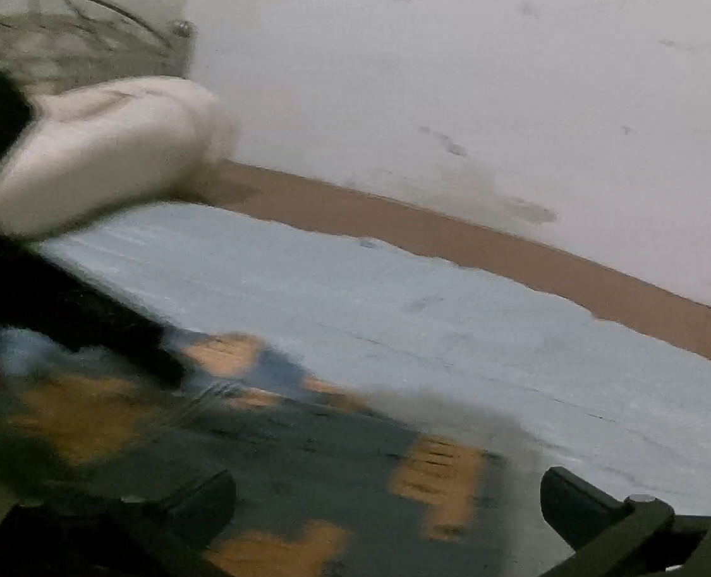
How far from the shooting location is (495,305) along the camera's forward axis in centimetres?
53.4

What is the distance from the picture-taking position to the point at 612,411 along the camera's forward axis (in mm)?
352

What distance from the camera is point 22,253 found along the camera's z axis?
14.8 centimetres

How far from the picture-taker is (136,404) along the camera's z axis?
9.99 inches

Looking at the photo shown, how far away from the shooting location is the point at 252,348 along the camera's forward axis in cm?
34.2

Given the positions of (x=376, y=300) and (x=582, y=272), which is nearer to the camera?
(x=376, y=300)

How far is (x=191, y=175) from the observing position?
96.9 centimetres

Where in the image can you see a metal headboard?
(29, 31)

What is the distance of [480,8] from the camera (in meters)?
1.242

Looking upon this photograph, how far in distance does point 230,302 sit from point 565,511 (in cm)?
39.8

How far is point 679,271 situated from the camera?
1.158 m

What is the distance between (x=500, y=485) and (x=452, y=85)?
4.435 feet

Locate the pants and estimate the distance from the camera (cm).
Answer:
[320, 454], 24.2 cm

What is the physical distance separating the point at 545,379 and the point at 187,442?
29.8cm

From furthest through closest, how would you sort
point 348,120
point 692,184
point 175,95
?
1. point 348,120
2. point 692,184
3. point 175,95

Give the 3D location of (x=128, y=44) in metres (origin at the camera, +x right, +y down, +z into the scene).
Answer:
(-0.871, -0.965, 1.489)

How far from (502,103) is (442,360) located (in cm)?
114.9

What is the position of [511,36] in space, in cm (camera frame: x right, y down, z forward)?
(44.6, -78.0, 122.6)
